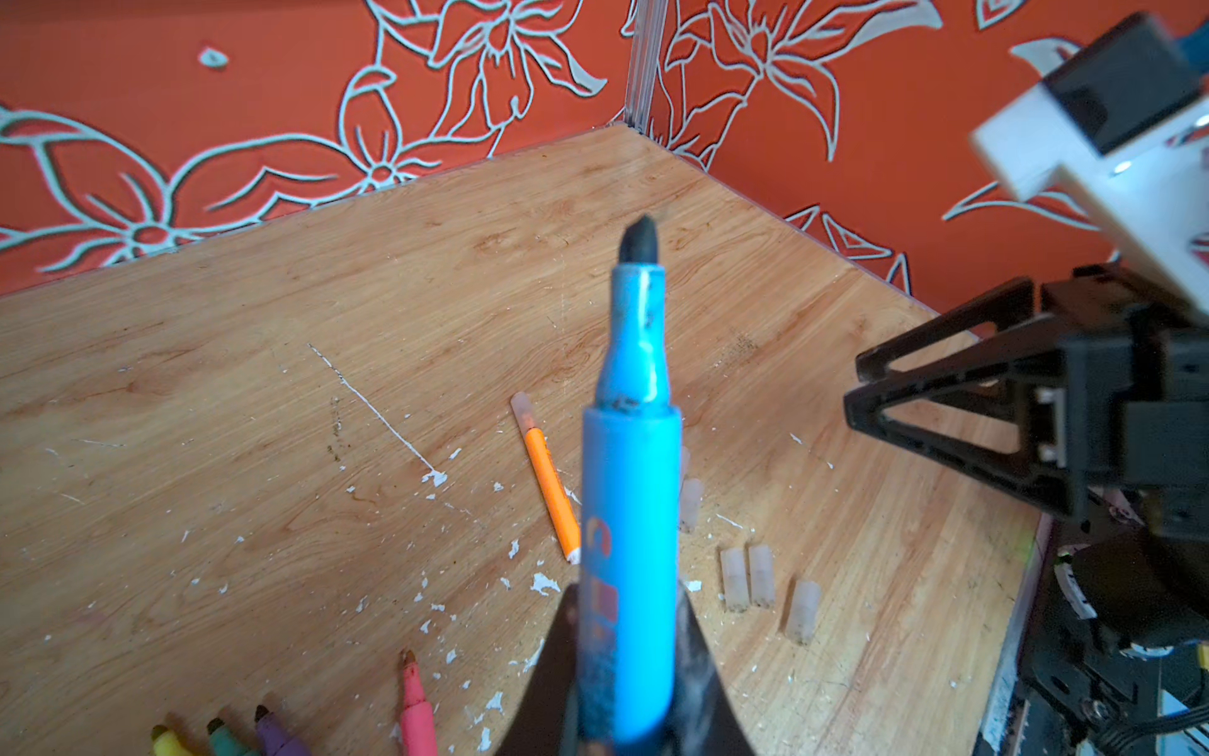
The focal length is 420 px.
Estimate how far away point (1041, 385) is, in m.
0.148
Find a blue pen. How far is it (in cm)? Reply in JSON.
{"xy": [631, 421], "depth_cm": 5.7}
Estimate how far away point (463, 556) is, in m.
0.283
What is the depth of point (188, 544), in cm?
26.7
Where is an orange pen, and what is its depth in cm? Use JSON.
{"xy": [522, 407], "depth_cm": 34.8}
